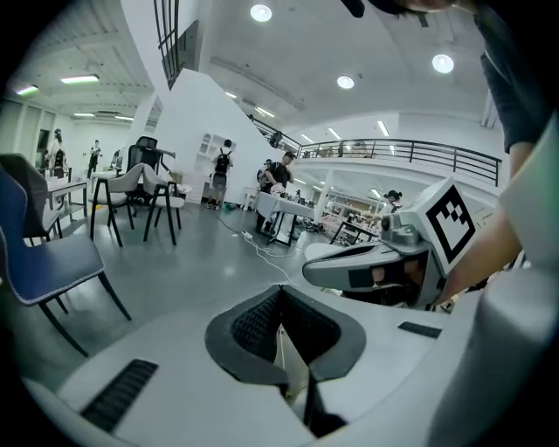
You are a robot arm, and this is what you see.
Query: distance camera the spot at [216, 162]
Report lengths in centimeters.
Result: It's about 278.4 cm away.
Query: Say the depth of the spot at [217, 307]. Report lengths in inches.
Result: It's 31.0 in away.
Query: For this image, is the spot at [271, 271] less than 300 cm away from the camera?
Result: yes
